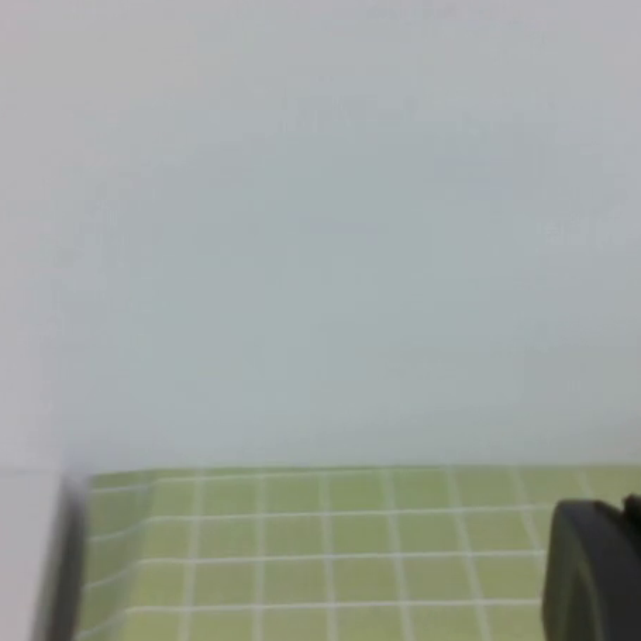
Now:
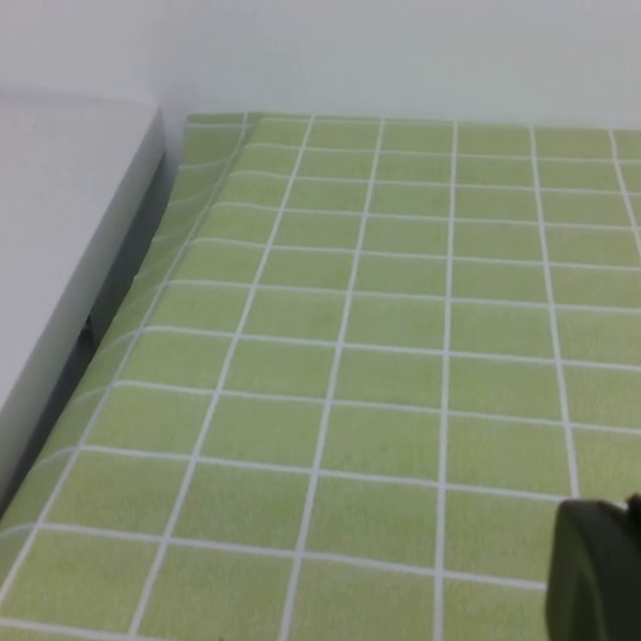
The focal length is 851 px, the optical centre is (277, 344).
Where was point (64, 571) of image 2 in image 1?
out of view
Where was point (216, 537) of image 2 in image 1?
out of view
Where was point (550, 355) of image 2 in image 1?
out of view
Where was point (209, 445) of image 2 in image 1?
out of view
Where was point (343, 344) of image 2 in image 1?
out of view
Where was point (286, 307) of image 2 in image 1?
out of view
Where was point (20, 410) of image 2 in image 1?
out of view
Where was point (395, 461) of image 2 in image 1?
out of view
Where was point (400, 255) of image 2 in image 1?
out of view
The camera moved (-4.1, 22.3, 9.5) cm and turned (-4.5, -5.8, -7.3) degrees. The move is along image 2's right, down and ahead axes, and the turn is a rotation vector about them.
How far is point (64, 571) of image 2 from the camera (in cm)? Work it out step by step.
Match in image 1: out of view, so can't triangulate
Depth ≈ 26.7 cm
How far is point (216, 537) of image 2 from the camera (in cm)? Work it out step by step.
Match in image 1: out of view, so can't triangulate
Depth ≈ 27.8 cm
